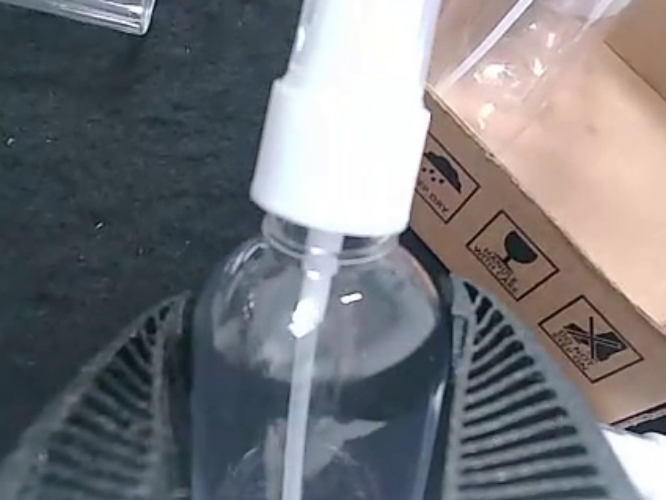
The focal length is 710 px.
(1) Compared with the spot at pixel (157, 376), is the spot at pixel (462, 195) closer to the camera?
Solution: no
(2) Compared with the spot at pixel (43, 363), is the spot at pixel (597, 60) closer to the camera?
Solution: no
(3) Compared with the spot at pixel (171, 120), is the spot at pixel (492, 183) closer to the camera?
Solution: yes
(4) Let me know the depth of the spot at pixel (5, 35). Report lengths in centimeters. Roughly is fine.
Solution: 23 cm
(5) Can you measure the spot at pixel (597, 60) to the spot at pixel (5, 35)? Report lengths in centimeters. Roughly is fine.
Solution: 24 cm
